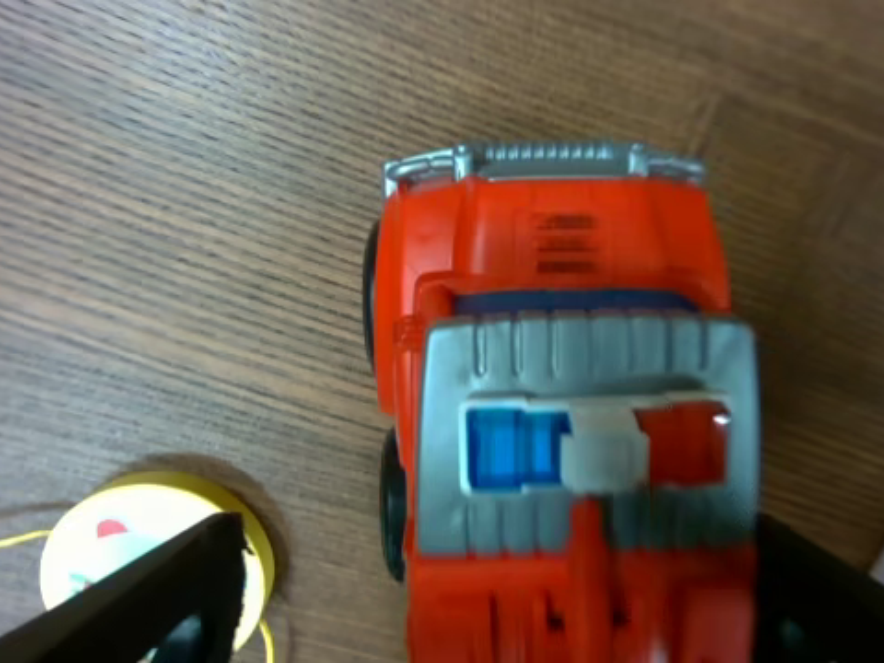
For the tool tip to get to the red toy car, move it one centimetre to the right, four centimetres up and one centimetre back.
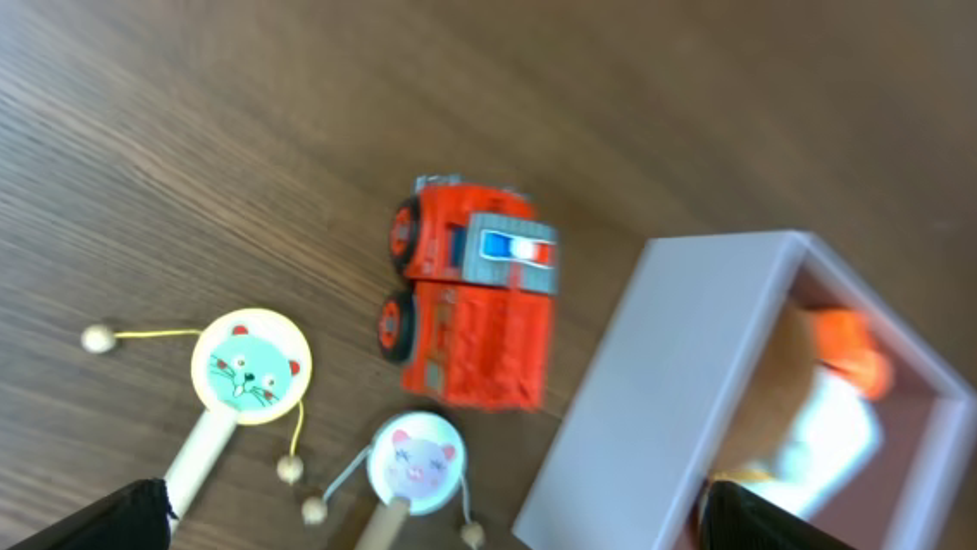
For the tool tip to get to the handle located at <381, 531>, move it three centimetres to the left, fourteen centimetres down and twelve centimetres forward.
